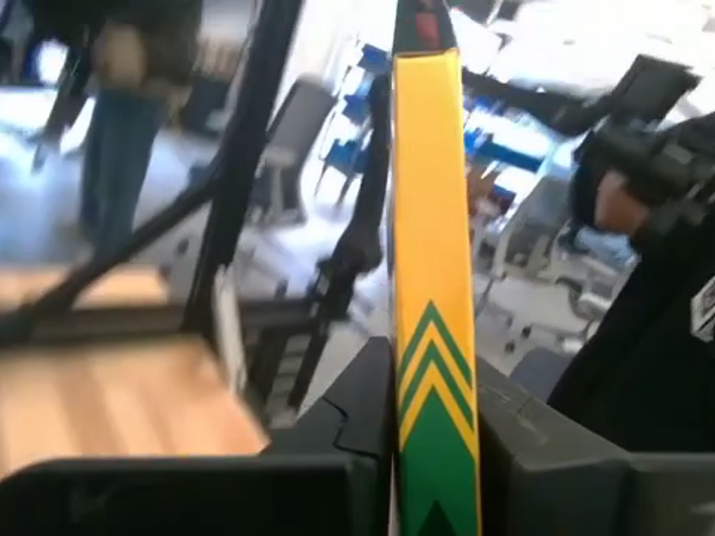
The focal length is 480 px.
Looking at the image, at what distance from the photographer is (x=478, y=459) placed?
2.55 inches

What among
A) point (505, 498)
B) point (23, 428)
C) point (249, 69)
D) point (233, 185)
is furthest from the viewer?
point (233, 185)

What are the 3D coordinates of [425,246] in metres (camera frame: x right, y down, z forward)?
(0.010, -0.003, 0.068)

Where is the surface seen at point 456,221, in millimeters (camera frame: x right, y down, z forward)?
(14, -7, 68)

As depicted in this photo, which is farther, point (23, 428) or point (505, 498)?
point (23, 428)

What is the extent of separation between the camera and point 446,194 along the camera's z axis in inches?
2.72

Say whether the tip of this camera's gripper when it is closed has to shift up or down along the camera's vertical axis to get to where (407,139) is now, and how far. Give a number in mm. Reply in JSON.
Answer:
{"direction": "up", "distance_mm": 39}

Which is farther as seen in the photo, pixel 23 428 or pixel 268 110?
pixel 268 110

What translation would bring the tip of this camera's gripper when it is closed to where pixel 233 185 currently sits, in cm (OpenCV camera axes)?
(-16.3, -12.0, 48.0)

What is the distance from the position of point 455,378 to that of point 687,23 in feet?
16.42

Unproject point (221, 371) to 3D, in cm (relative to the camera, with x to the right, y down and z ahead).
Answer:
(-17.6, 13.4, 62.8)

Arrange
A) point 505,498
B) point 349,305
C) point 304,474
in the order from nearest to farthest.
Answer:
point 304,474 < point 505,498 < point 349,305

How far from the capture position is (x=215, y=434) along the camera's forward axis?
529 mm

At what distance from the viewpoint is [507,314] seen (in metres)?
3.56

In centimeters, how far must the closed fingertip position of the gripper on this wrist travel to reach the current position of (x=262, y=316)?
66.2

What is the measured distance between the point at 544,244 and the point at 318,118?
1720 millimetres

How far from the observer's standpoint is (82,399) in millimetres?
509

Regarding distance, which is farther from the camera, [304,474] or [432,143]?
[432,143]

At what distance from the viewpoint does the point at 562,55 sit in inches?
173.08

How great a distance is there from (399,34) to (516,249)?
126.03 inches

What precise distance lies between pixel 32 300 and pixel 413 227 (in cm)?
59.9

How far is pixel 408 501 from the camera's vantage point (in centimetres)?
6.3

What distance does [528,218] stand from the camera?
3087 millimetres

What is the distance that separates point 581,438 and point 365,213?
733mm

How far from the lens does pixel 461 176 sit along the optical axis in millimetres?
69

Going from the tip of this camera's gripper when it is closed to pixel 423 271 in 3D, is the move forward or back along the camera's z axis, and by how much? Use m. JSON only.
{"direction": "back", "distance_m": 0.041}

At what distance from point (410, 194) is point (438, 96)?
16 millimetres
